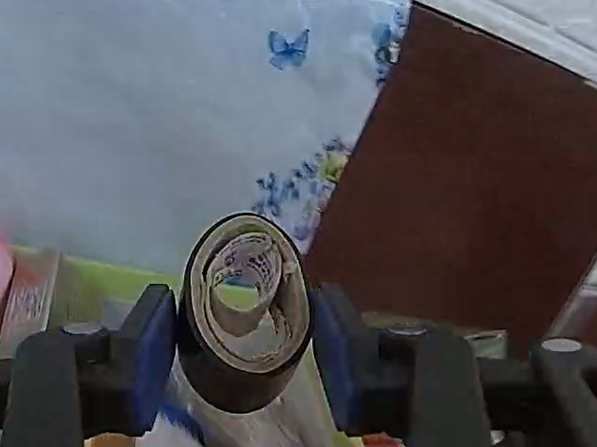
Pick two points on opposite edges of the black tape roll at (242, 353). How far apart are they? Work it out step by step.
True size ~ 4.3 cm
Edges: (243, 214), (243, 412)
Size in the image = 412 - 214 = 198 px
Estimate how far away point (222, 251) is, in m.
0.151
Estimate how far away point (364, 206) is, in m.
0.338
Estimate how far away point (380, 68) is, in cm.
30.3
